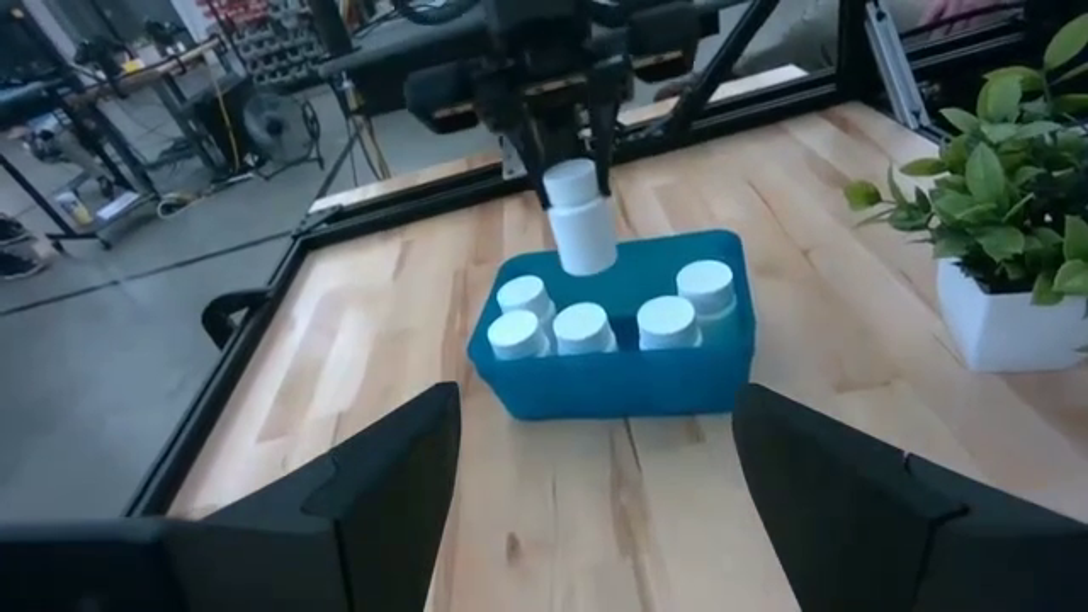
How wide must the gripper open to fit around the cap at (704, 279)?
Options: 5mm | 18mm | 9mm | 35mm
35mm
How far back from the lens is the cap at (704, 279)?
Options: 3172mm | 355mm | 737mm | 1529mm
355mm
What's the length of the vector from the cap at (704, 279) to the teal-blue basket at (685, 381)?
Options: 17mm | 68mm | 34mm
68mm
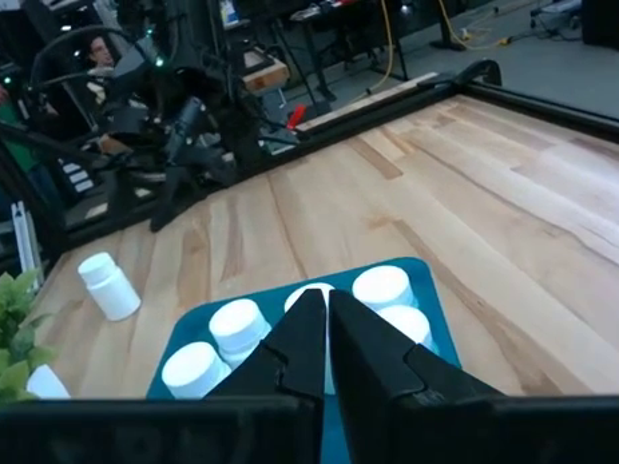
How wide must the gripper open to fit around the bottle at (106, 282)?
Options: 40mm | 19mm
40mm
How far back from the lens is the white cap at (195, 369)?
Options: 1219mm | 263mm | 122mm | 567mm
263mm
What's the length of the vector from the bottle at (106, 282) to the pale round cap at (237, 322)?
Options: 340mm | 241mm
241mm
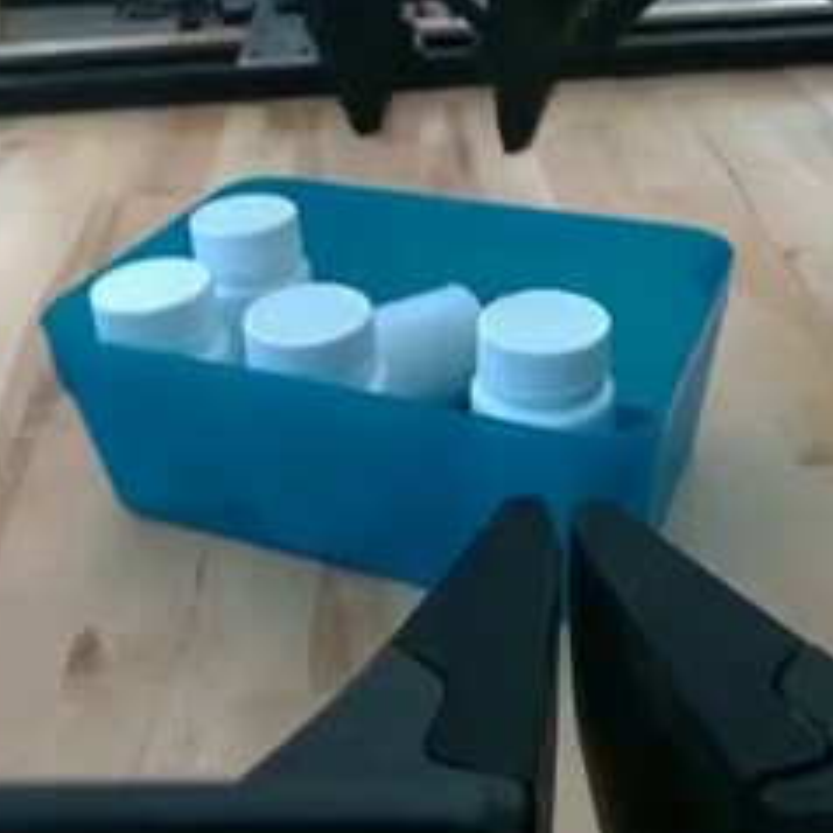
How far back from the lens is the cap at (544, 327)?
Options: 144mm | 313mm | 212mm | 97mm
313mm
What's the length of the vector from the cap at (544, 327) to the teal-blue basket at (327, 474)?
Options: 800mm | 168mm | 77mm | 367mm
77mm
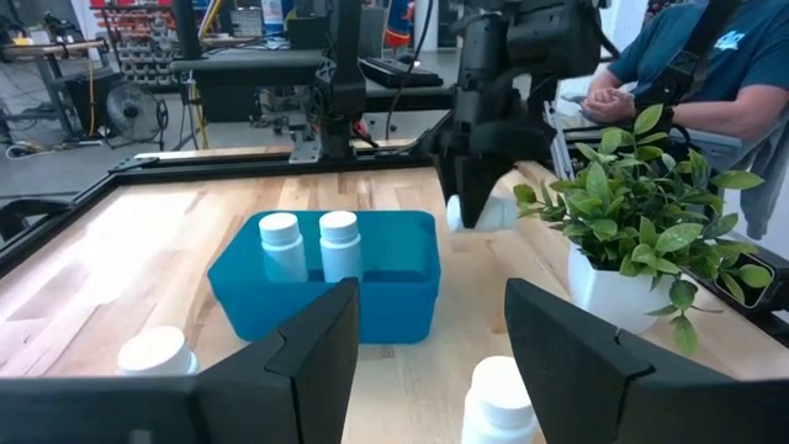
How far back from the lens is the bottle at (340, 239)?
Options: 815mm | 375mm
375mm
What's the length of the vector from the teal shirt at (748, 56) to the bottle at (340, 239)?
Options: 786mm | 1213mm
1213mm
